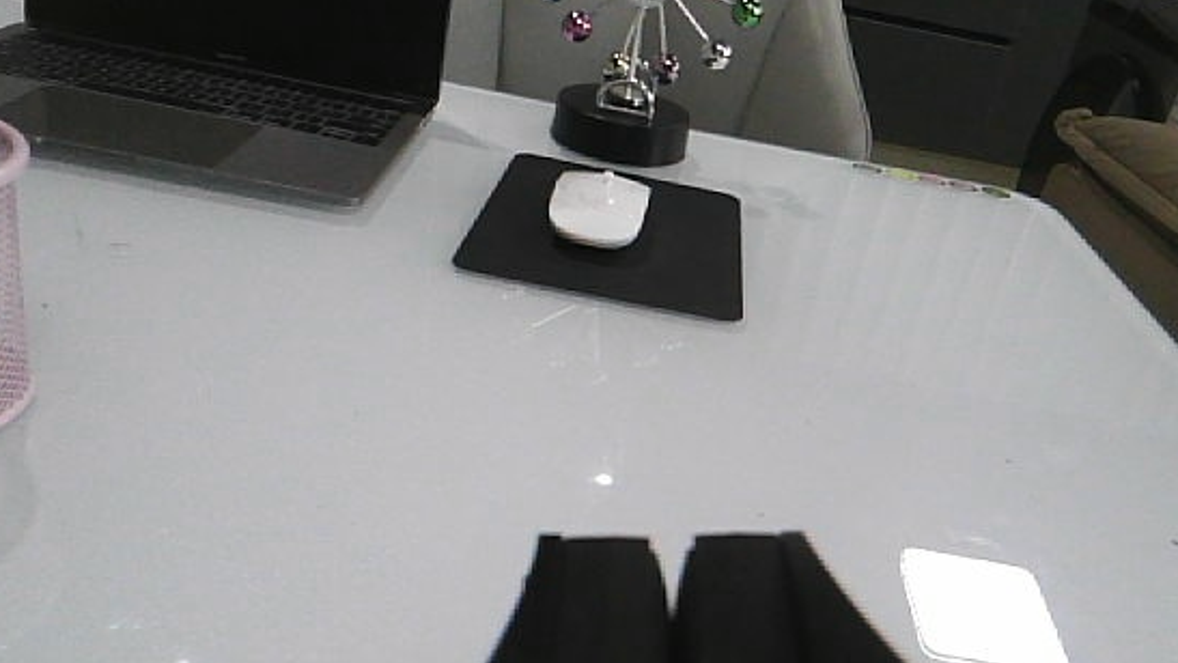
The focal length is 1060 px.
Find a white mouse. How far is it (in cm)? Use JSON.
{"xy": [597, 212], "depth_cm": 63.3}
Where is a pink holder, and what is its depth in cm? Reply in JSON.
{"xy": [7, 375], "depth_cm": 39.0}
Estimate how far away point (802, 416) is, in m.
0.510
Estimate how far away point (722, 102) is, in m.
1.036
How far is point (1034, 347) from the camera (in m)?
0.634
